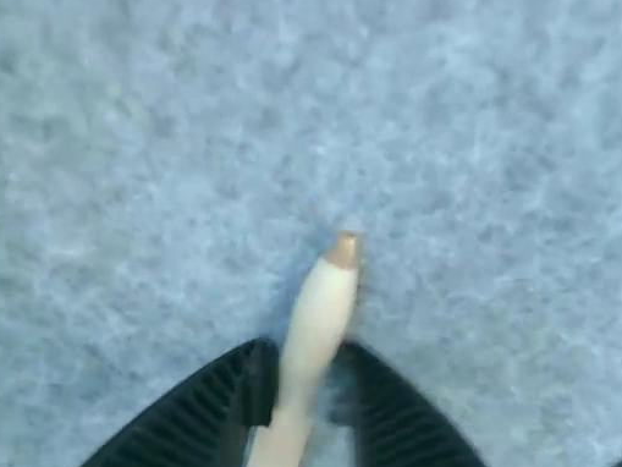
> I want to know how far pixel (177, 14) is from the camera.
About 9.8 cm.
> What's the depth to pixel (332, 27)?
Pixel (332, 27) sits about 9.9 cm away.
> Estimate the true distance between pixel (177, 14) and pixel (332, 27).
approx 2.7 cm
> Pixel (231, 51) is how far from pixel (268, 106)?
Estimated: 1.2 cm.
> what's the real distance pixel (495, 158) to pixel (237, 54)
Looks like 5.3 cm.
> From where this photo was taken, how far away is pixel (268, 106)?
Around 10.4 cm.
